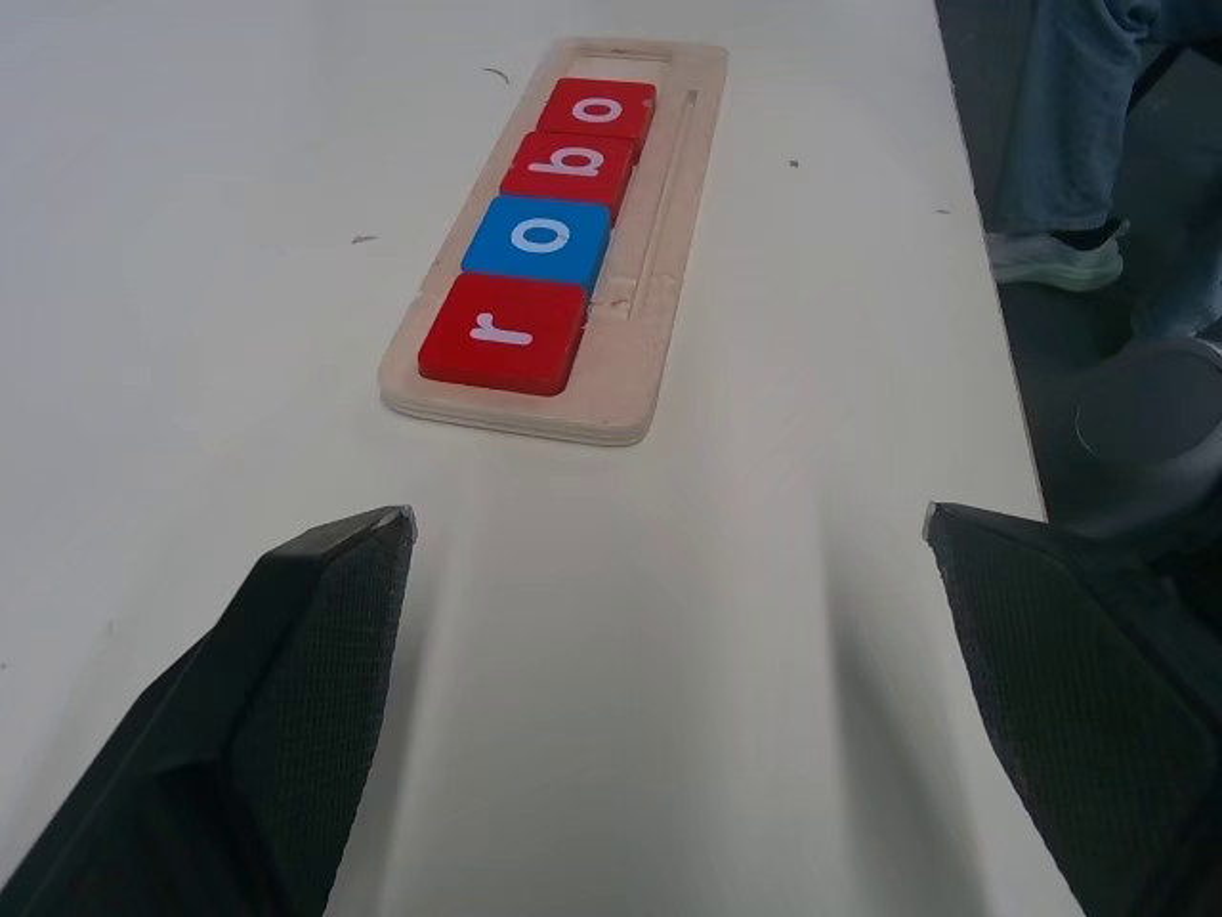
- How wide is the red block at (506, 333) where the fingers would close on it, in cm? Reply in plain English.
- Measured across, the red block at (506, 333) comes to 3.4 centimeters.
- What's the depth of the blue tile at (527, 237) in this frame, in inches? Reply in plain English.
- In this image, the depth of the blue tile at (527, 237) is roughly 7.7 inches.
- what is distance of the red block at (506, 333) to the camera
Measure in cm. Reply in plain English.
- Relative to the camera, the red block at (506, 333) sits at a depth of 17.6 centimeters.
